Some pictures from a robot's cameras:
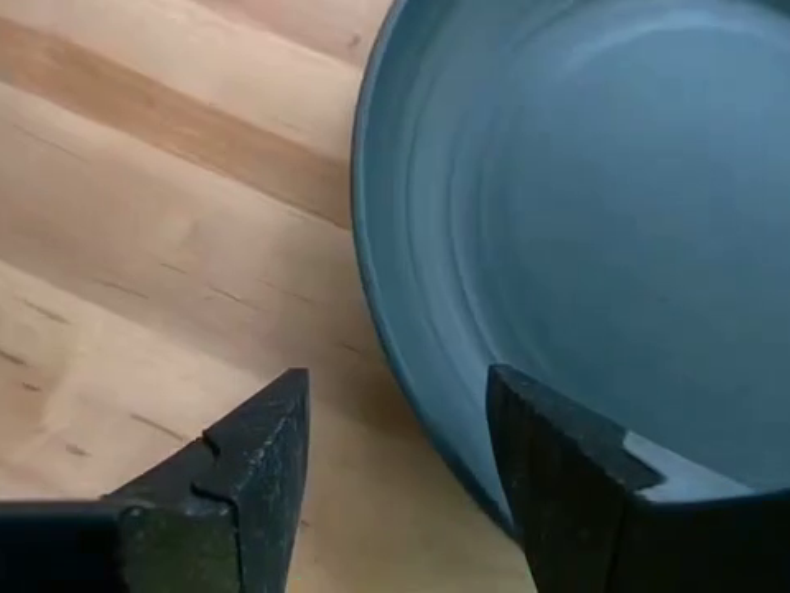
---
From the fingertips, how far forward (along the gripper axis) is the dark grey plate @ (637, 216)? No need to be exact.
4 cm

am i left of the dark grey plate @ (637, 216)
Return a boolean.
True

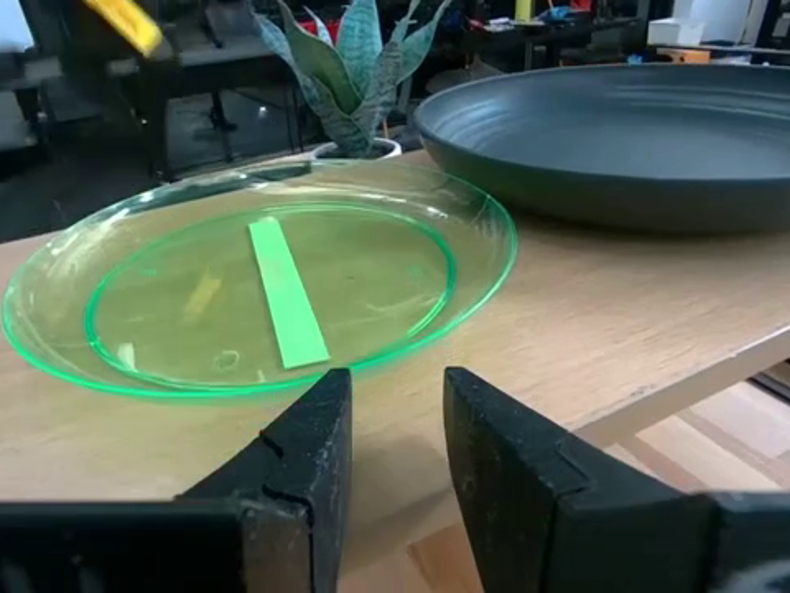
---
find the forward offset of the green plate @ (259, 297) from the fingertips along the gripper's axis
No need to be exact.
7 cm

